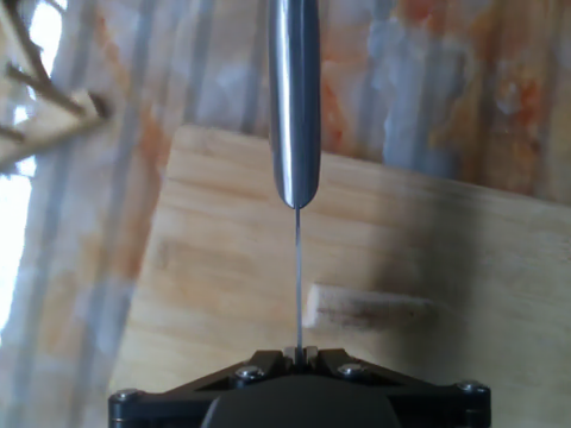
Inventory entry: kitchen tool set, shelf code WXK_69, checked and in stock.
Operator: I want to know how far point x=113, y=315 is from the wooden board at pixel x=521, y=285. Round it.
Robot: 27 centimetres
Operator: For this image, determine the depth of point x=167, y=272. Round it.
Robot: 35 centimetres
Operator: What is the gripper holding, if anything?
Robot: A knife with a shiny metal handle
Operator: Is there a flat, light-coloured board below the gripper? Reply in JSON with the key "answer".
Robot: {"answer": "yes"}
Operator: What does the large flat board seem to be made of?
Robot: Wood
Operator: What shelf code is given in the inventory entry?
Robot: WXK_69
